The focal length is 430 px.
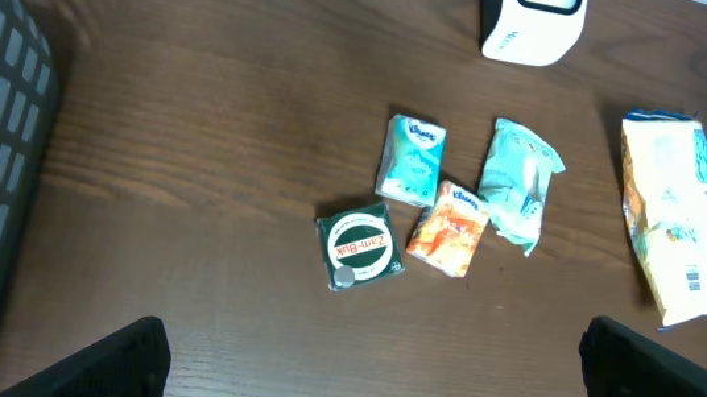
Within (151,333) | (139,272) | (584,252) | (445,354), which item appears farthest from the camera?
(584,252)

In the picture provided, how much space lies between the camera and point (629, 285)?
1.412 ft

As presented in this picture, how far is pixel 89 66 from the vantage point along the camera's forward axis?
37.4 centimetres

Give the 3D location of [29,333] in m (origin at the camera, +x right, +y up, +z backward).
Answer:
(-0.244, -0.101, -0.333)

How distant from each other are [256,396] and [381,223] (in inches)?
6.84

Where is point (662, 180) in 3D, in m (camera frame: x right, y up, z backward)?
(0.308, 0.018, -0.409)

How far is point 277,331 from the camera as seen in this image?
14.31 inches

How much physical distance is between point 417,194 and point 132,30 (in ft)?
0.959

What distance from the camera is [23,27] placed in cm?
28.6

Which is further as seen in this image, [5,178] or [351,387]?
[351,387]

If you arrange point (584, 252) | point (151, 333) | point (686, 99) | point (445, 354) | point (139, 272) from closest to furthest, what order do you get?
1. point (151, 333)
2. point (139, 272)
3. point (445, 354)
4. point (584, 252)
5. point (686, 99)

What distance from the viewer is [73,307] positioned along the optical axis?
0.340 metres

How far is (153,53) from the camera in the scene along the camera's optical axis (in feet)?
1.265

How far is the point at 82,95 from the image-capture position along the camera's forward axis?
0.369 meters

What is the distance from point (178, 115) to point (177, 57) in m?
0.055

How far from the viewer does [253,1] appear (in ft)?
1.349

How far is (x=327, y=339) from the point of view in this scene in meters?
0.369

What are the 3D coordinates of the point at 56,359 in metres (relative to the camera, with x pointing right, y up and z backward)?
(-0.224, -0.121, -0.333)

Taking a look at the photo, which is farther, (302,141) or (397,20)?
(397,20)

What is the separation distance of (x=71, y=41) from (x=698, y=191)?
1.987ft

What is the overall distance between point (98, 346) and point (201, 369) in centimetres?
29.7

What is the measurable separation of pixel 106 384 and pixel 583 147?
1.575 feet
